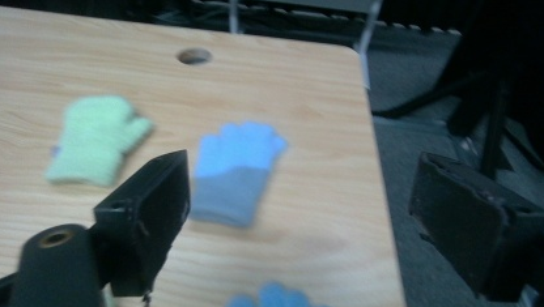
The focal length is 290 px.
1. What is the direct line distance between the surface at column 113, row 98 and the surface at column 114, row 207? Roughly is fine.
299 mm
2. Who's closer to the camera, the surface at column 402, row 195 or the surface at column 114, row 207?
the surface at column 114, row 207
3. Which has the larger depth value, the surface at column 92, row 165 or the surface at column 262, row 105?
the surface at column 262, row 105
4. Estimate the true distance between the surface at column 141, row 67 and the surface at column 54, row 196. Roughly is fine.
215 mm
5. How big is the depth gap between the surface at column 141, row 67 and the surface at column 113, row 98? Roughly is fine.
80 mm
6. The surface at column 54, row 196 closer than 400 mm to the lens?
yes
